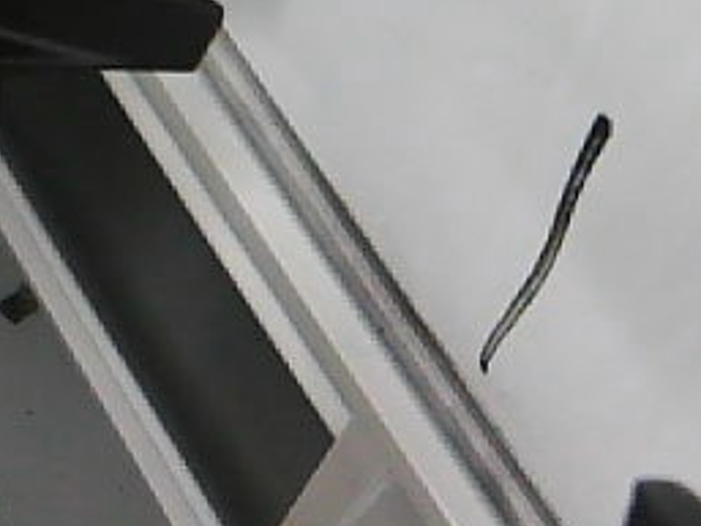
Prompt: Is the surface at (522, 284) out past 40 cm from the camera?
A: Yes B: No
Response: B

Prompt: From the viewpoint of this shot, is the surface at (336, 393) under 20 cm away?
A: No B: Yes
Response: A

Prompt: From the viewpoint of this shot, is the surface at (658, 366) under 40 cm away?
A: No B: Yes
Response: B

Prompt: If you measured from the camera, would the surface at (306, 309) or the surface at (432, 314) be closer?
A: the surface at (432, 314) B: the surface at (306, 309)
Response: A

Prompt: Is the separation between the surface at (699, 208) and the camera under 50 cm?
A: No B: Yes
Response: B

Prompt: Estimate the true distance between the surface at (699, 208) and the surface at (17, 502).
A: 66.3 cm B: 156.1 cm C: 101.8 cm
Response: C

